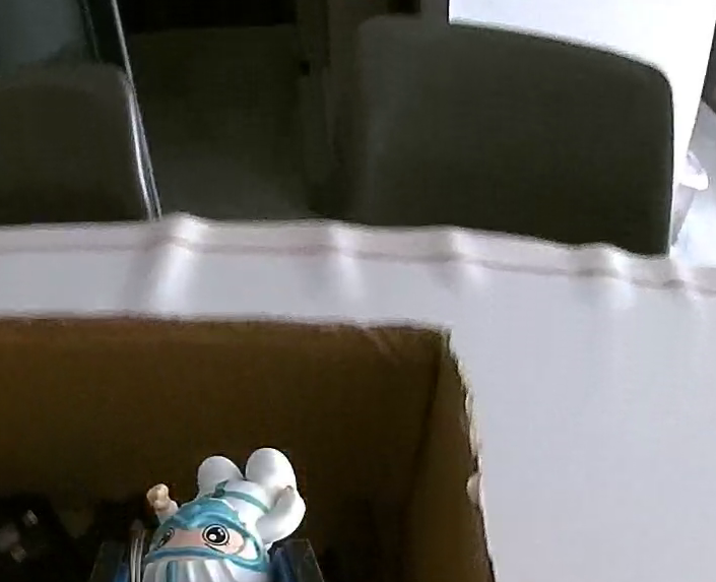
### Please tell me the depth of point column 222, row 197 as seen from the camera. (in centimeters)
179.9 centimetres

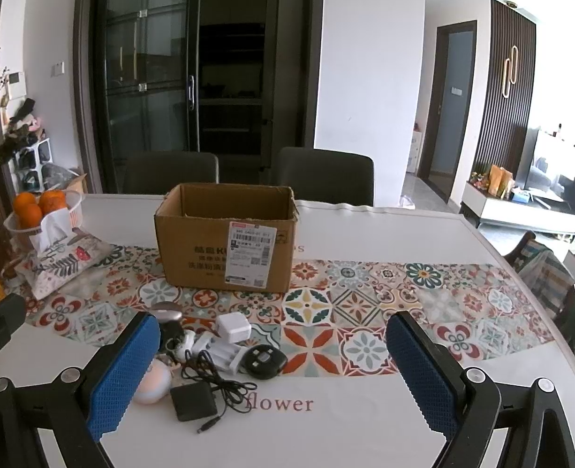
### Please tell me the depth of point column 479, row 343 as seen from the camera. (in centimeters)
42.5 centimetres

